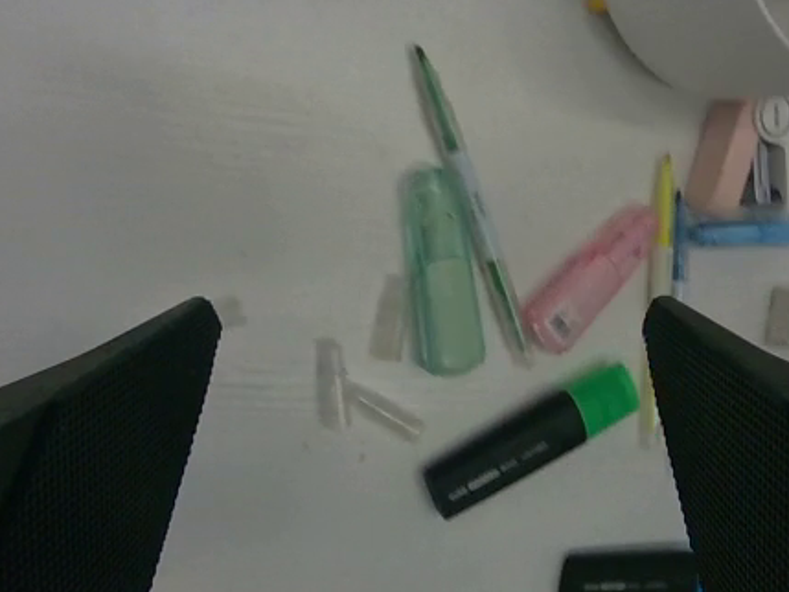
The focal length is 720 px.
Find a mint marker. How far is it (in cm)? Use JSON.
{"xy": [593, 401], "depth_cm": 32.2}
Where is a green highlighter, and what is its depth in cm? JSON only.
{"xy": [445, 315], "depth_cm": 29.1}
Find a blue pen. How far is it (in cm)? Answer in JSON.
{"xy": [745, 232], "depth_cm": 35.6}
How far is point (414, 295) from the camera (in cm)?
29.8
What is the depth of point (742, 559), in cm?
10.2
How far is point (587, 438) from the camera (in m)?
0.322
